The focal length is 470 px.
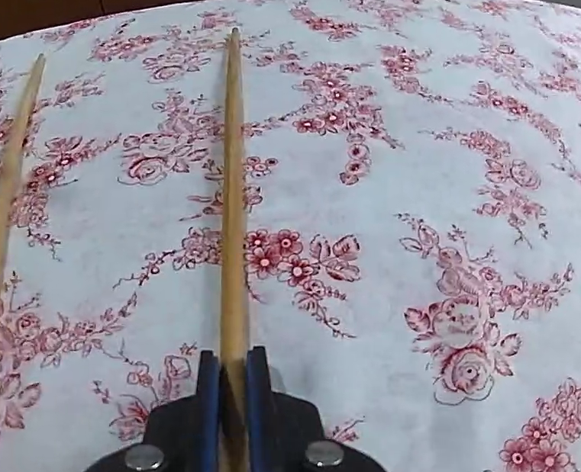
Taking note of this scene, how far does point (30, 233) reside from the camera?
159mm

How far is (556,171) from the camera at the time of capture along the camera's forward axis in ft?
0.638

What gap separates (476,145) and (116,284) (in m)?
0.165

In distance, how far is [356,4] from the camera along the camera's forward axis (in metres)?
0.307

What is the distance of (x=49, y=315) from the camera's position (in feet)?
0.447

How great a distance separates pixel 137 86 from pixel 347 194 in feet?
0.419

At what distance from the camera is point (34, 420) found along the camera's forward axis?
11.3 centimetres

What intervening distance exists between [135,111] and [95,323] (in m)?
0.116

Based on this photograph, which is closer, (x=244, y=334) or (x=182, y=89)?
(x=244, y=334)

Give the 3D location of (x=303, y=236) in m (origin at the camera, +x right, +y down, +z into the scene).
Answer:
(0.004, 0.000, 0.162)

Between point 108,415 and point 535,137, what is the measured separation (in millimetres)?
222

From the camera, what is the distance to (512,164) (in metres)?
0.195

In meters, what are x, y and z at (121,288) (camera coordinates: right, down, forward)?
(-0.055, 0.017, 0.145)

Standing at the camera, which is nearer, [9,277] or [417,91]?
[9,277]

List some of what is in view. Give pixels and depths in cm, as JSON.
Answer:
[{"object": "worktop", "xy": [539, 121], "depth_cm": 22.2}]

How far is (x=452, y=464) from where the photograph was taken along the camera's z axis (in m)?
0.111

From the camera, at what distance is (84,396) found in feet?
0.392

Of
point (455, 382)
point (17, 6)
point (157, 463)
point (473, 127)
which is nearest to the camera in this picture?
point (157, 463)
